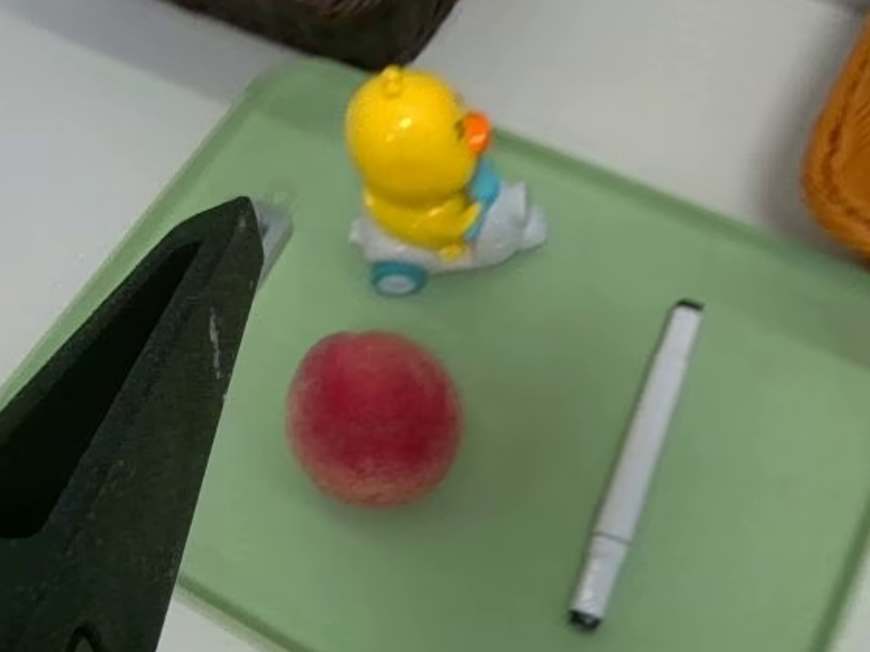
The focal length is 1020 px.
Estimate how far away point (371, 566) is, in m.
0.430
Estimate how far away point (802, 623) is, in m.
0.407
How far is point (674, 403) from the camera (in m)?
0.447
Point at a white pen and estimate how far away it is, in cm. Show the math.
Pixel: (641, 451)
Edges: (581, 630), (690, 301)
Size in the image = sqrt((690 - 581)^2 + (630 - 301)^2) = 347 px
Actual size ≈ 15.2 cm
Depth = focal length * actual size / size in the image = 1020 * 15.2 / 347 = 44.7 cm
